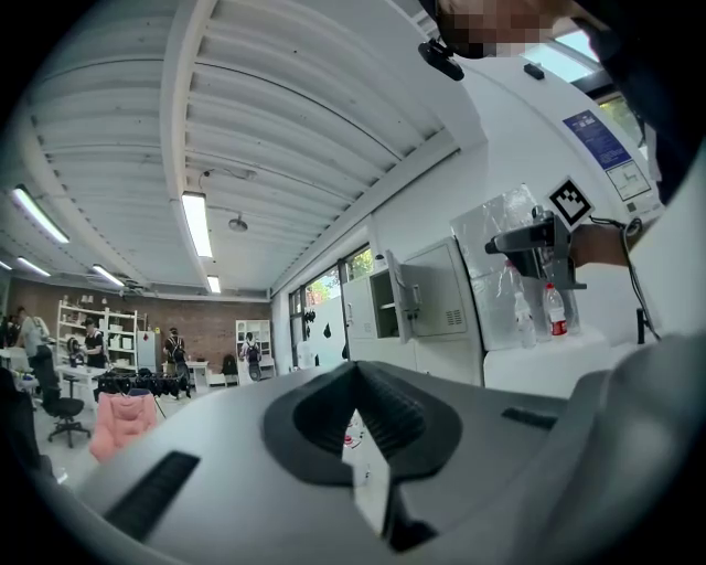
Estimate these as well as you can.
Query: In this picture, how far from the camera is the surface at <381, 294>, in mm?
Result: 1133 mm
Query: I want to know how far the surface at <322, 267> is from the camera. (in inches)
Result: 116.7 in
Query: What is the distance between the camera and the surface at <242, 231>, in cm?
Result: 142.8 cm
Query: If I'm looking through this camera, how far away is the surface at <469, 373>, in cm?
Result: 58.1 cm
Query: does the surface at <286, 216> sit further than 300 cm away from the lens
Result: No
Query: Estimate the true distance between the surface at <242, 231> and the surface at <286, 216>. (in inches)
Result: 26.2 in
